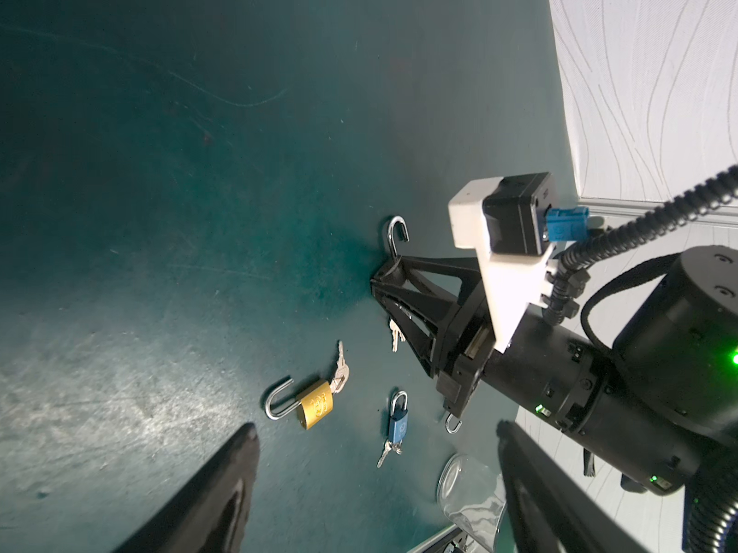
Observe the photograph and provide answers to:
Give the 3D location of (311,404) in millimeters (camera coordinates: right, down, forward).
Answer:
(-40, 84, 224)

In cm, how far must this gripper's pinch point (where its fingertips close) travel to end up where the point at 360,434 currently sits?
21.6

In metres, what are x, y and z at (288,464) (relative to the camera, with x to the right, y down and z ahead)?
(-0.059, 0.129, 0.235)

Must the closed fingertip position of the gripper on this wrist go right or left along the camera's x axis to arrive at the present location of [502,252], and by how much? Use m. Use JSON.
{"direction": "right", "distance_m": 0.067}

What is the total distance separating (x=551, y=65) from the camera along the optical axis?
0.46 meters

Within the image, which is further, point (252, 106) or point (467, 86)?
point (467, 86)

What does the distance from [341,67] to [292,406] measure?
0.21m

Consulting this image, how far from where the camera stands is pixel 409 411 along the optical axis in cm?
35.1

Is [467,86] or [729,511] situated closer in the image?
[729,511]

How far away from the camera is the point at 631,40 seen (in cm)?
42.2

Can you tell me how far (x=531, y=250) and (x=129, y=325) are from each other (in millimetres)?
190

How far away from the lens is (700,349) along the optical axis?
12.5cm

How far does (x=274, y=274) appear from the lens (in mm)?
192

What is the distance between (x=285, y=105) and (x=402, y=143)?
0.356 feet

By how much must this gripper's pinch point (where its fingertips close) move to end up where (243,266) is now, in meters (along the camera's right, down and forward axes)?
(-0.072, -0.053, 0.081)

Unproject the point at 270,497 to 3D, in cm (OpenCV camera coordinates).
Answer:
(-7.0, 14.6, 22.9)

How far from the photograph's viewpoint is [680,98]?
0.47 meters

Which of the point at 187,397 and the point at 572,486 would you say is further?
the point at 187,397

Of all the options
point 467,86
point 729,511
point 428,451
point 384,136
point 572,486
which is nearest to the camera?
point 572,486

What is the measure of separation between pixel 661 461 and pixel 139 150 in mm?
282

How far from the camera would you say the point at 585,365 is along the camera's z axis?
17.8 cm

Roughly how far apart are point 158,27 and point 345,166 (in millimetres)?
115

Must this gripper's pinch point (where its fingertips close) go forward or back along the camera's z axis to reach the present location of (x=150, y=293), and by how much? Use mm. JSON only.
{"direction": "forward", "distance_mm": 52}

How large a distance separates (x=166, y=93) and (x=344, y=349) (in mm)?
187

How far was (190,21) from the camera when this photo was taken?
13.5 cm

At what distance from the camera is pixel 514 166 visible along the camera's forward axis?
43.2 cm

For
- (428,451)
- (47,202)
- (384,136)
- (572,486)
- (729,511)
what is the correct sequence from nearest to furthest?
(572,486) < (47,202) < (729,511) < (384,136) < (428,451)
